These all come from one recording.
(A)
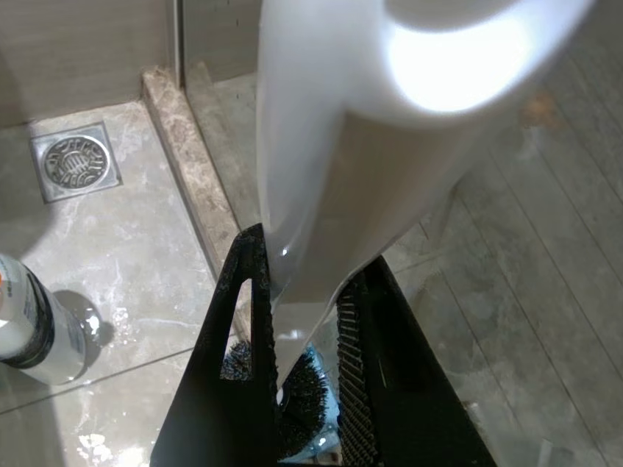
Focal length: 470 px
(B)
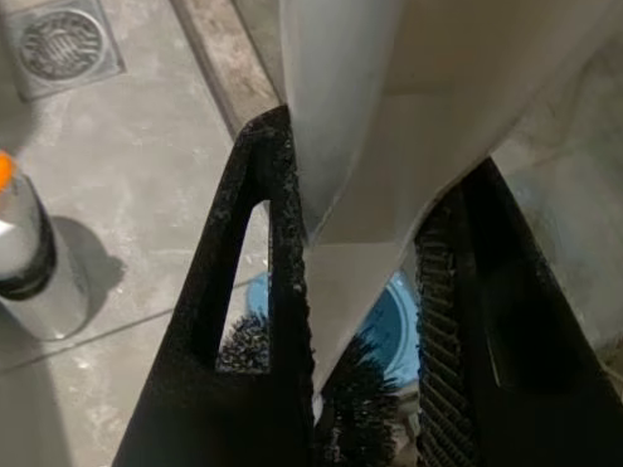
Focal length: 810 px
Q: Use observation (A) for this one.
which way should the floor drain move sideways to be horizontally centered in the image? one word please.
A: Right
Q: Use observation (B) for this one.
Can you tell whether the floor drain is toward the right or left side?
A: Left
